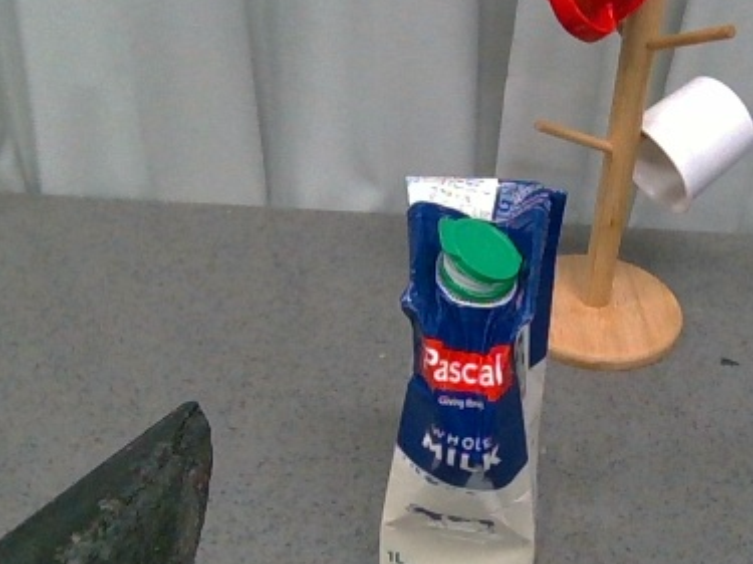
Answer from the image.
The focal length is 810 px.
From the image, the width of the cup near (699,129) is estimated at 8.7 cm.
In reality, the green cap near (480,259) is 3.0 cm wide.
